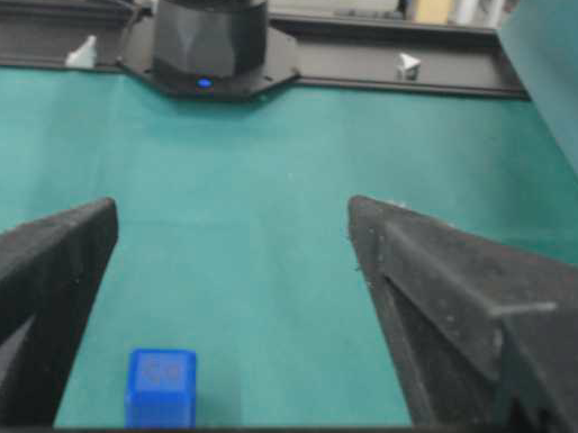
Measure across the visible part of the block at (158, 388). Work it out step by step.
Real size ≈ 3.7 cm
Edge pixels: (126, 388), (196, 388)
Size in the image = 196 − 126 = 70 px
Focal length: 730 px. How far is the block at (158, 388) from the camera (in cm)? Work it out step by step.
Distance = focal length × real size ÷ size in the image = 730 × 3.7 ÷ 70 = 38.6 cm
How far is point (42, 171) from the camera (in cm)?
61.5
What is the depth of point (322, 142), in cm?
70.2
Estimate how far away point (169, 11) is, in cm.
72.3
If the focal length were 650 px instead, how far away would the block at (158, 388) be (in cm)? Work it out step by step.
Distance = focal length × real size ÷ size in the image = 650 × 3.7 ÷ 70 = 34.4 cm
